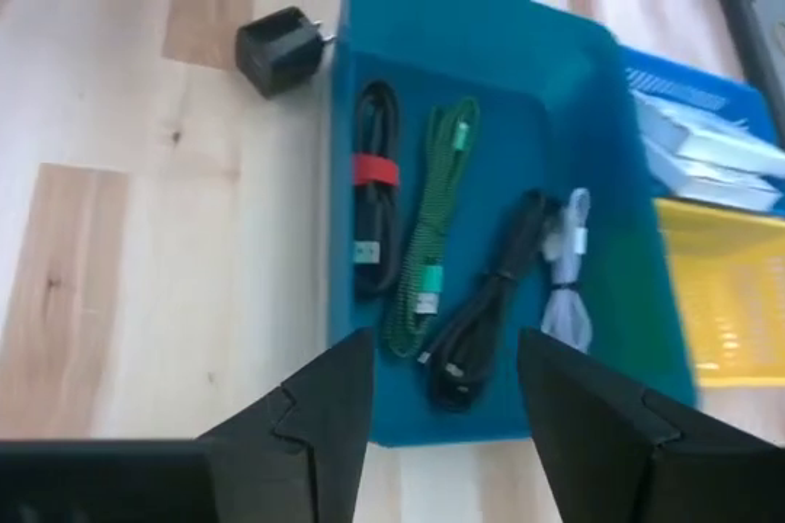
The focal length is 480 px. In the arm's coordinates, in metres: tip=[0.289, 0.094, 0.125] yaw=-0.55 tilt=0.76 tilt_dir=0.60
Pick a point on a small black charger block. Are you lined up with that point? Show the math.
Small black charger block: pixel (279, 42)
Spot straight below the gripper: (318, 385)
Gap right in the image: about -0.038 m
Gap up in the image: about 0.188 m
Image right, in the arm's axes = (cos(yaw), sin(yaw)) = (cos(-0.55), sin(-0.55)) = (0.853, -0.523)
Image up, in the arm's axes = (-sin(yaw), cos(yaw)) = (0.523, 0.853)
Move = gap right * image right + gap up * image up = -0.038 * (0.853, -0.523) + 0.188 * (0.523, 0.853) = (0.066, 0.180) m
Target = tip + move = (0.289, 0.094) + (0.066, 0.180) = (0.355, 0.274) m
Length of the move = sqrt(0.066^2 + 0.180^2) = 0.192 m
Lined up (within 0.02 m)? 0.192 >= 0.02, so no
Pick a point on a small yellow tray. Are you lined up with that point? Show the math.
Small yellow tray: pixel (761, 327)
Spot straight below the gripper: (318, 385)
Gap right in the image: about 0.334 m
Gap up in the image: about 0.050 m
Image right, in the arm's axes = (cos(yaw), sin(yaw)) = (cos(-0.55), sin(-0.55)) = (0.853, -0.523)
Image up, in the arm's axes = (-sin(yaw), cos(yaw)) = (0.523, 0.853)
Move = gap right * image right + gap up * image up = 0.334 * (0.853, -0.523) + 0.050 * (0.523, 0.853) = (0.311, -0.132) m
Target = tip + move = (0.289, 0.094) + (0.311, -0.132) = (0.600, -0.038) m
Length of the move = sqrt(0.311^2 + (-0.132)^2) = 0.338 m
Lined up (within 0.02 m)? 0.338 >= 0.02, so no
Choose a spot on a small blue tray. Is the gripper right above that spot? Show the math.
Small blue tray: pixel (512, 53)
Spot straight below the gripper: (318, 385)
Gap right in the image: about 0.119 m
Gap up in the image: about 0.229 m
Image right, in the arm's axes = (cos(yaw), sin(yaw)) = (cos(-0.55), sin(-0.55)) = (0.853, -0.523)
Image up, in the arm's axes = (-sin(yaw), cos(yaw)) = (0.523, 0.853)
Move = gap right * image right + gap up * image up = 0.119 * (0.853, -0.523) + 0.229 * (0.523, 0.853) = (0.221, 0.133) m
Target = tip + move = (0.289, 0.094) + (0.221, 0.133) = (0.510, 0.227) m
Length of the move = sqrt(0.221^2 + 0.133^2) = 0.258 m
Lined up (within 0.02 m)? 0.258 >= 0.02, so no
